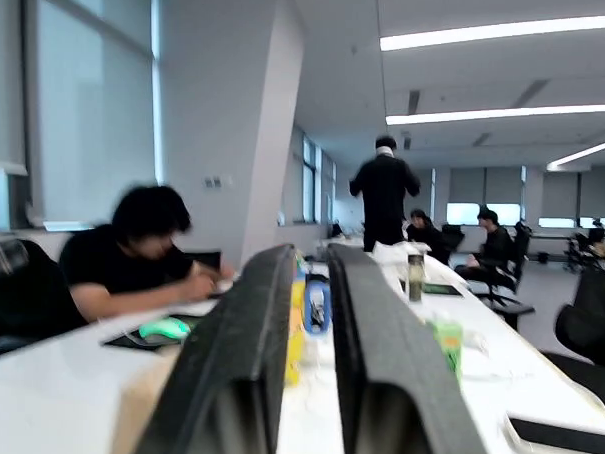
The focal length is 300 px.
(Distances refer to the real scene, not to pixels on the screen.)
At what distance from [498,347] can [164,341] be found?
2.675 ft

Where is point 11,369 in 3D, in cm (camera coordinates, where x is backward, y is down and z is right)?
(-56.8, 27.9, -57.1)

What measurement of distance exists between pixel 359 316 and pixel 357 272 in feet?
0.048

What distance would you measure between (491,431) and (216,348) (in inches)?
21.21

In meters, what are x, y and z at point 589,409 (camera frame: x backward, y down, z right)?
(-0.463, 0.292, 0.460)

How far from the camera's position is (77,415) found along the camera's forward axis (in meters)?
0.437

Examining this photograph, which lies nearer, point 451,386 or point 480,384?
point 451,386

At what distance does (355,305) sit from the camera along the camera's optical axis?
0.066m

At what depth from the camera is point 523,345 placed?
0.740 metres

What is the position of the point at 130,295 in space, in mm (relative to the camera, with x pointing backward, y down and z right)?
(-950, 218, -546)

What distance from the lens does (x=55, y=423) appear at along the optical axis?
1.370 ft

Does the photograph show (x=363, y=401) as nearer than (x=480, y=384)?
Yes

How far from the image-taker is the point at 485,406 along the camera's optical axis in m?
0.485

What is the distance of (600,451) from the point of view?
35.8 centimetres

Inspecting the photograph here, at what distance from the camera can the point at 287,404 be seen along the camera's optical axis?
48.2 centimetres

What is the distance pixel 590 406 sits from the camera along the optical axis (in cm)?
47.3

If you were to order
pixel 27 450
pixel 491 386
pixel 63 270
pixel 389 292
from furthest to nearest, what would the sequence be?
1. pixel 63 270
2. pixel 491 386
3. pixel 27 450
4. pixel 389 292

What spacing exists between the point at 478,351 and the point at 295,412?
0.487 metres

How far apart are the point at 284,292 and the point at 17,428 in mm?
576

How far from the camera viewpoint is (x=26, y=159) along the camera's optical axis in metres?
1.661

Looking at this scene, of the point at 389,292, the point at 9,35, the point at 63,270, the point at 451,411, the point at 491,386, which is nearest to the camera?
the point at 451,411

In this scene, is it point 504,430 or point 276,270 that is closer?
point 276,270

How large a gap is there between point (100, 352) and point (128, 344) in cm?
5.8
